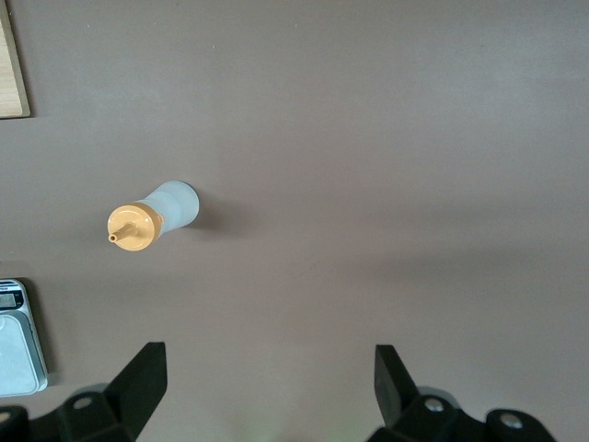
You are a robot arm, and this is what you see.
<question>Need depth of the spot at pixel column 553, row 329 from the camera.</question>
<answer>approx. 0.588 metres</answer>
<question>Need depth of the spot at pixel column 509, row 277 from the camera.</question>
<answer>approx. 0.568 metres</answer>
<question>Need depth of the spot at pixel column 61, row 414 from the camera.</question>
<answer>approx. 0.101 metres</answer>
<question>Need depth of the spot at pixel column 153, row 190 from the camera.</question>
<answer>approx. 0.543 metres</answer>
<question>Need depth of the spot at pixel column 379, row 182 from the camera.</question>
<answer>approx. 0.536 metres</answer>
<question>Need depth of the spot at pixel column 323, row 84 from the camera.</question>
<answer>approx. 0.505 metres</answer>
